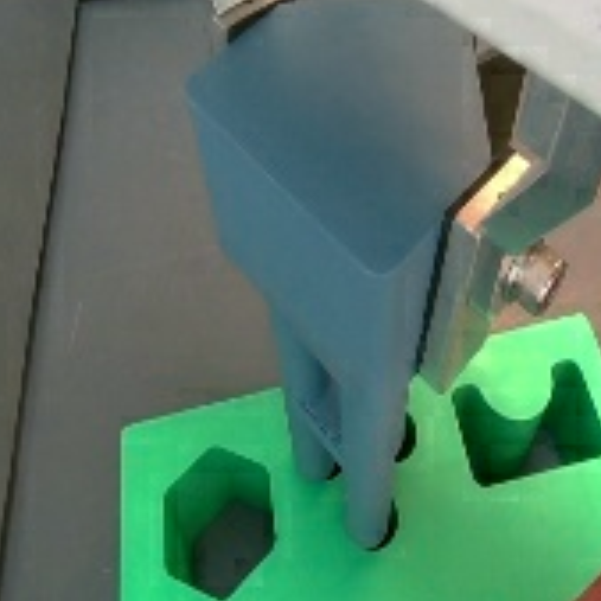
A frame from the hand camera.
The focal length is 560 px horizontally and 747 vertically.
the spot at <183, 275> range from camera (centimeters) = 37
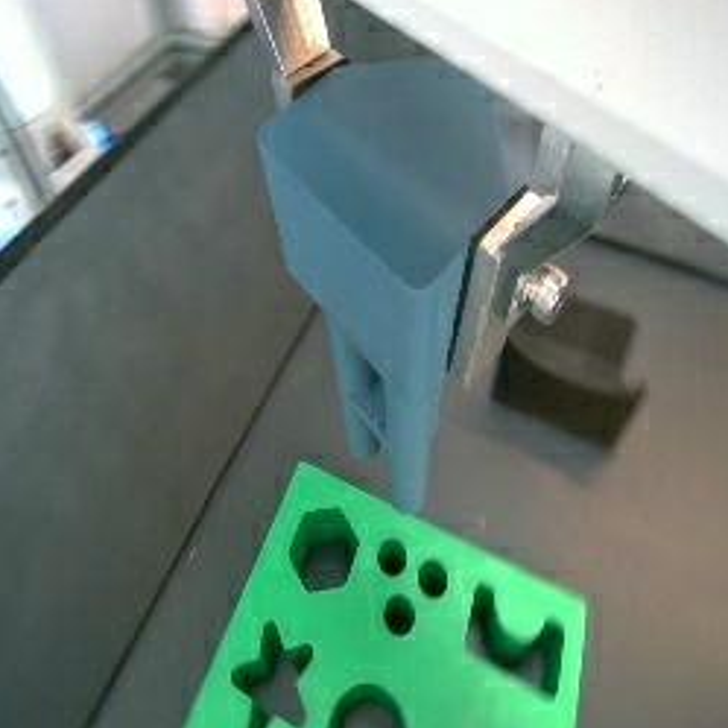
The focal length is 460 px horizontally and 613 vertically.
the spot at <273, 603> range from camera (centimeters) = 33
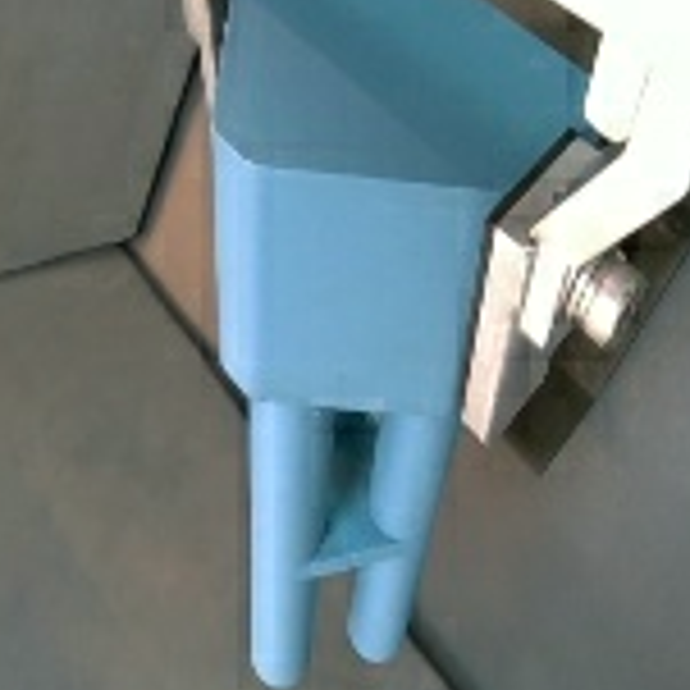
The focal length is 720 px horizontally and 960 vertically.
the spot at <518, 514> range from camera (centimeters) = 37
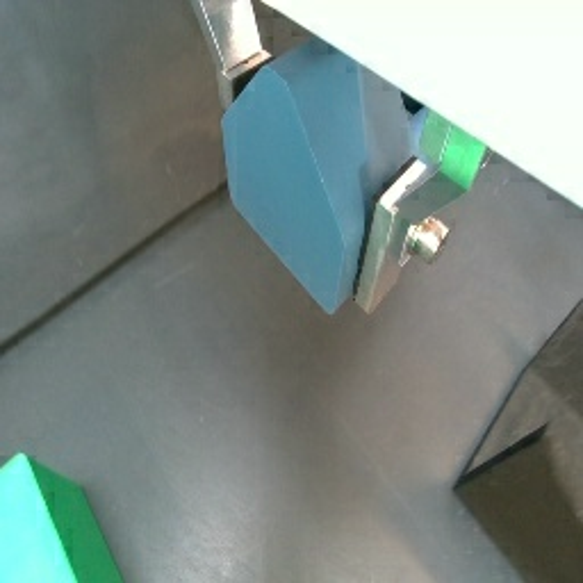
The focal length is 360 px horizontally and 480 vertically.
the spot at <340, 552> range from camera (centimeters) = 17
